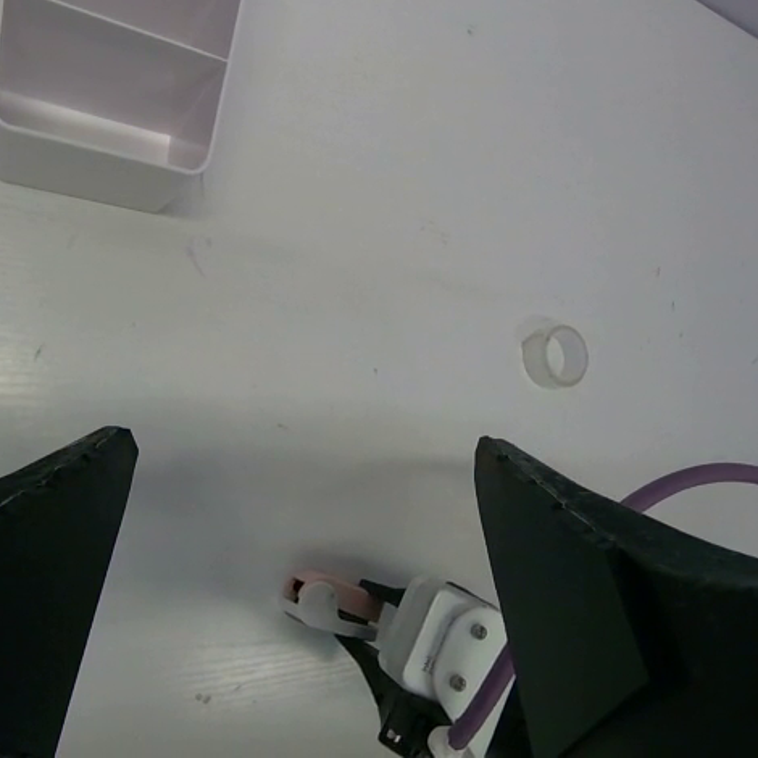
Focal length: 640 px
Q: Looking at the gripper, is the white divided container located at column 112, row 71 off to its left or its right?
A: Left.
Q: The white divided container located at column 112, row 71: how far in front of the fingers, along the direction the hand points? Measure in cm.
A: 21.5 centimeters.
